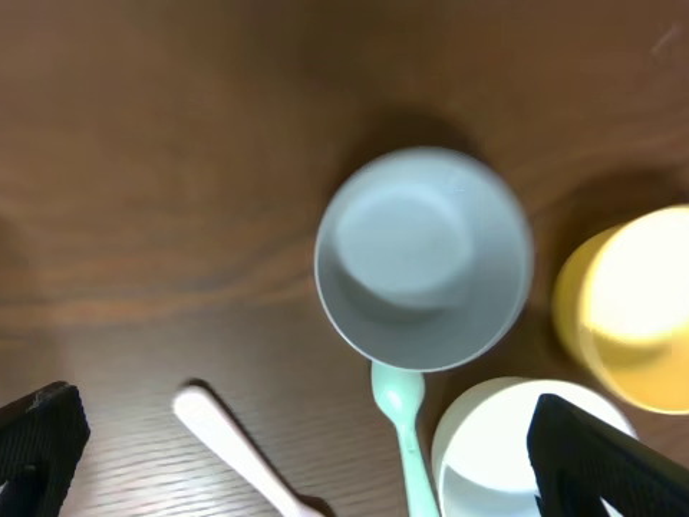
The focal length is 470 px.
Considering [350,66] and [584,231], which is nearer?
[350,66]

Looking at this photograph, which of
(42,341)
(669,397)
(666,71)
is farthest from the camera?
(666,71)

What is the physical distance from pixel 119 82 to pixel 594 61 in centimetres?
29.7

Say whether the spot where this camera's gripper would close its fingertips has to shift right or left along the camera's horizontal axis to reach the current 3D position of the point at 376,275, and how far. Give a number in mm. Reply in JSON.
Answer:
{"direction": "right", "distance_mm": 29}

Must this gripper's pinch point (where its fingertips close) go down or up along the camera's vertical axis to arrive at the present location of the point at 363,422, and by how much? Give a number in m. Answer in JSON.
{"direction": "down", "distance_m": 0.070}

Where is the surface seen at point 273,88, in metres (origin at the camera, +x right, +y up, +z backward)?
(-0.043, 0.103, -0.278)

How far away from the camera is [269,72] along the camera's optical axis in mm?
277

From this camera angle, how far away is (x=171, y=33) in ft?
0.872

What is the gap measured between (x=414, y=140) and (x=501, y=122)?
0.058m

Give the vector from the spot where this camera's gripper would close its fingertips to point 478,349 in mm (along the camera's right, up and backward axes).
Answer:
(82, -16, -169)

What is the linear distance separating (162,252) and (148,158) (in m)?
0.056

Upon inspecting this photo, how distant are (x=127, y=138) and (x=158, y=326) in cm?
11.4

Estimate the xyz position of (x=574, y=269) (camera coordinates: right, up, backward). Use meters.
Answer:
(0.139, -0.007, -0.297)

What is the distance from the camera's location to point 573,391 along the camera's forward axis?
10.89 inches

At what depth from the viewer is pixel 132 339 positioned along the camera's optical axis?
10.66 inches

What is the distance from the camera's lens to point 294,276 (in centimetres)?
28.6

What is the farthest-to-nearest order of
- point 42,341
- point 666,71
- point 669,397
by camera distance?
point 666,71, point 669,397, point 42,341

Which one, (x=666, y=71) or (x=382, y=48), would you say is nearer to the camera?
(x=382, y=48)

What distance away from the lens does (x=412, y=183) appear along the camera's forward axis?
0.284 metres

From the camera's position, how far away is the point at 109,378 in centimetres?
27.0

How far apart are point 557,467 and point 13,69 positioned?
1.046 ft

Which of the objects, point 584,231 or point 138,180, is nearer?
point 138,180

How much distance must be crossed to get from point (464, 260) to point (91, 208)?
230mm

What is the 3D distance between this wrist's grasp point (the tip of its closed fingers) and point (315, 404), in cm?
20.6

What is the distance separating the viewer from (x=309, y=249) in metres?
0.287

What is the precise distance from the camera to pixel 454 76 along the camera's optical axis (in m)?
0.297

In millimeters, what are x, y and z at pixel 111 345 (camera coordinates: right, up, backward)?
(-141, -53, -269)
